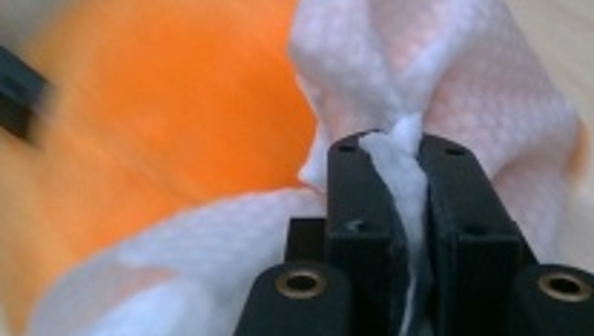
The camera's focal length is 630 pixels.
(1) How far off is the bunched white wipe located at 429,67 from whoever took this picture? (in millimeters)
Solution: Roughly 117 mm.
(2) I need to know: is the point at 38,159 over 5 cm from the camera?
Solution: Yes
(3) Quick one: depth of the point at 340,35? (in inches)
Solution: It's 4.2 in away.
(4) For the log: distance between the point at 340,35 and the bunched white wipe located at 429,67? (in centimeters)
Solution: It comes to 2.1 cm.
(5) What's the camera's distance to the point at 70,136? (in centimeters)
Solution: Approximately 11.5 cm.
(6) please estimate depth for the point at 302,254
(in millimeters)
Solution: Close to 84 mm.
